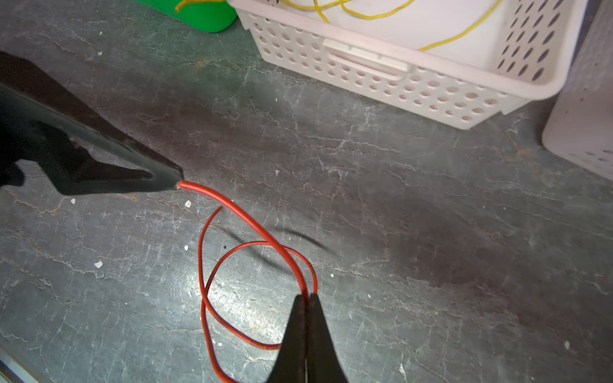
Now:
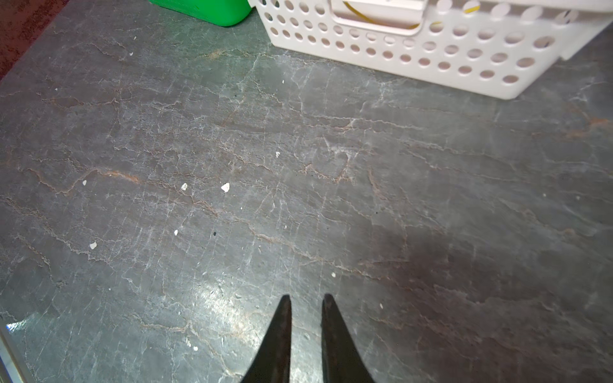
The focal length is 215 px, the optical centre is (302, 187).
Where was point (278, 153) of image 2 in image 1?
[277, 171]
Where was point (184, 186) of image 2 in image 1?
[188, 203]
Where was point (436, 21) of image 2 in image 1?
[416, 75]
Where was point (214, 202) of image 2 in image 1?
[220, 218]
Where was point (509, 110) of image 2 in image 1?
[464, 137]
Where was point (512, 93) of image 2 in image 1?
[467, 126]
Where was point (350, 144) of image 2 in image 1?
[341, 164]
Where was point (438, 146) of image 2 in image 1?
[411, 167]
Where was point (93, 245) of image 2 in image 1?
[98, 264]
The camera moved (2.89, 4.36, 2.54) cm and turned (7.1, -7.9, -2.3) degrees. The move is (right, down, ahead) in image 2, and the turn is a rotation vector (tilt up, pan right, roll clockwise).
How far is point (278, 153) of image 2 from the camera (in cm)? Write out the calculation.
In image 1: (277, 171)
Lens distortion: small
With the camera's turn undone = (277, 171) rotated by (-7.1, 7.9, 2.3) degrees = (307, 197)
Parallax in y = 197 - 153 = 44 px
Pixels from centre = 197 - 187 = 10 px
Depth = (focal length · move down - pixels from centre · move ahead) / parallax = (215 · 4.36 - 10 · 2.54) / 44 = (937.4 - 25.4) / 44 = 912 / 44 = 20.7 cm
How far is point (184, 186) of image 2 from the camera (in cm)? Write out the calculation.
In image 1: (188, 203)
Lens distortion: small
With the camera's turn undone = (188, 203) rotated by (-7.1, 7.9, 2.3) degrees = (221, 225)
Parallax in y = 225 - 186 = 39 px
Pixels from centre = 225 - 187 = 38 px
Depth = (focal length · move down - pixels from centre · move ahead) / parallax = (215 · 4.36 - 38 · 2.54) / 39 = (937.4 - 96.52) / 39 = 840.88 / 39 = 21.6 cm
